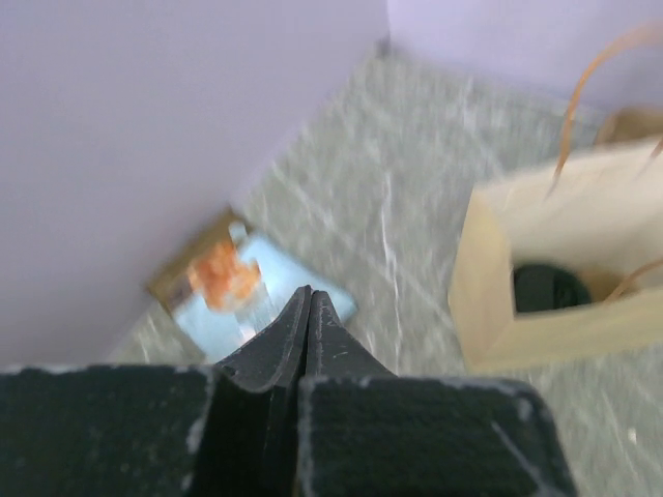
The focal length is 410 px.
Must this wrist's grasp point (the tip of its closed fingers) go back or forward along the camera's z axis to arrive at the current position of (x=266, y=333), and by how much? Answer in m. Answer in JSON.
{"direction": "back", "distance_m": 0.048}

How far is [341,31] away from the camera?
71.3 cm

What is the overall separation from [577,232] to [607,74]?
1.224ft

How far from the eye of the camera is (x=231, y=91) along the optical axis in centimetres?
59.4

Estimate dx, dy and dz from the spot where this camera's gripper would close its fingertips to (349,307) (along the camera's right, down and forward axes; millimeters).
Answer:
(33, 62, 427)

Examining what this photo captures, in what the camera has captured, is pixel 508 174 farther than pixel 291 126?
No

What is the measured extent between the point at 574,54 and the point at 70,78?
2.319 feet

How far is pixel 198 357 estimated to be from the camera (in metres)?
0.59

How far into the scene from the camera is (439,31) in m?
0.74

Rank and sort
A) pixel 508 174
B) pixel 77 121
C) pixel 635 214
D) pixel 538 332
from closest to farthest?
1. pixel 538 332
2. pixel 635 214
3. pixel 77 121
4. pixel 508 174

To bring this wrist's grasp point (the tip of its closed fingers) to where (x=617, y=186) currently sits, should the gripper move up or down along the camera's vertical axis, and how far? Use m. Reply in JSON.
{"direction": "up", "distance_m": 0.075}

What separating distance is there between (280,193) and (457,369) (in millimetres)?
399

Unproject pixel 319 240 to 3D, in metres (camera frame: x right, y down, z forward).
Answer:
(-0.017, -0.017, 0.645)

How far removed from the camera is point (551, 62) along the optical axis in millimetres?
668

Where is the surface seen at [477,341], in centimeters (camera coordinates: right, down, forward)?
(15.4, 9.4, 42.2)

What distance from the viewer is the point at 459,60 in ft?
2.53

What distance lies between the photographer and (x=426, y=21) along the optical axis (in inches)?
29.28

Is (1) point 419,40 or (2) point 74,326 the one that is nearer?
(2) point 74,326

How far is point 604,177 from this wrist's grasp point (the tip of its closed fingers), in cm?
32.0

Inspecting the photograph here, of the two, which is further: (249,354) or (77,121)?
(77,121)

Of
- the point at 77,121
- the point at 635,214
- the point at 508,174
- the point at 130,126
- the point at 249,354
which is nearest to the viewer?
the point at 249,354

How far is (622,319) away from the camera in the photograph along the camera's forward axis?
32.1 centimetres

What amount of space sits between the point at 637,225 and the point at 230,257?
0.52m

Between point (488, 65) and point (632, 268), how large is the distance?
445 mm

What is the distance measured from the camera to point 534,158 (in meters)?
0.64

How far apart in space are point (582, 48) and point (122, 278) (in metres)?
0.79

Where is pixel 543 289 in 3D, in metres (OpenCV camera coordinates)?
(0.212, 0.038, 0.400)
